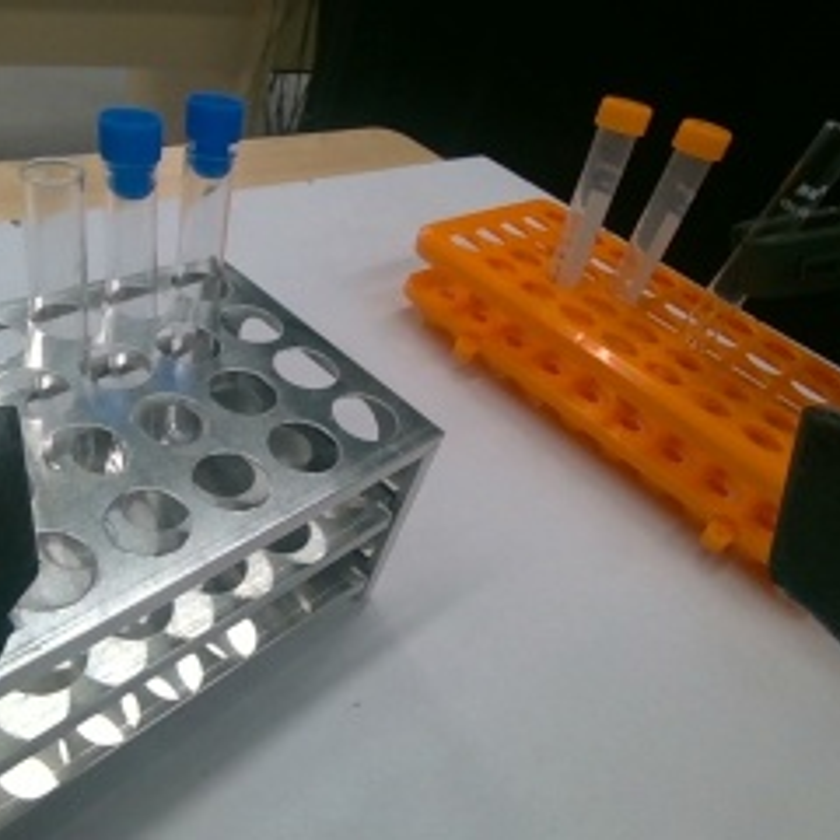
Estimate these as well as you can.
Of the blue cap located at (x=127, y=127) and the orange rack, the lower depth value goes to the blue cap.
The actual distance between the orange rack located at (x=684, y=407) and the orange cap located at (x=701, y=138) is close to 4 inches.
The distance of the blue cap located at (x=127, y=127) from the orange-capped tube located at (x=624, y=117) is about 9 inches.
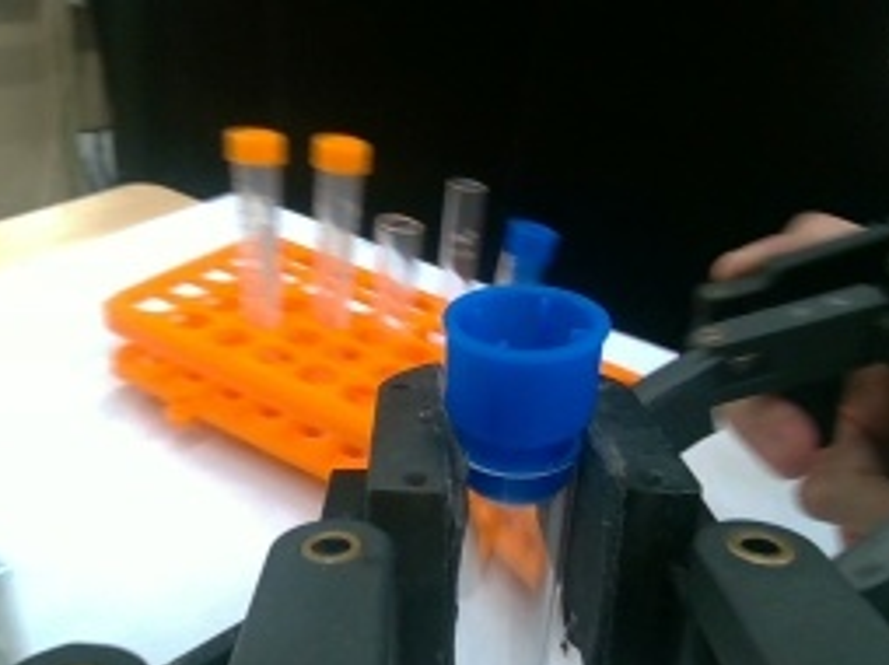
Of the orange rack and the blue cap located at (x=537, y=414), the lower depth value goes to the blue cap.
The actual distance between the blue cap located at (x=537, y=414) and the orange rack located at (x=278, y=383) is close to 9 inches.
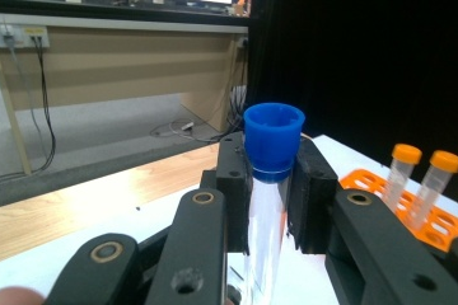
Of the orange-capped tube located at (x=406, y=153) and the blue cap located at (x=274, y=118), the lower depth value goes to the blue cap.
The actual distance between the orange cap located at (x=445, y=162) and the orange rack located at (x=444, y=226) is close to 4 inches.
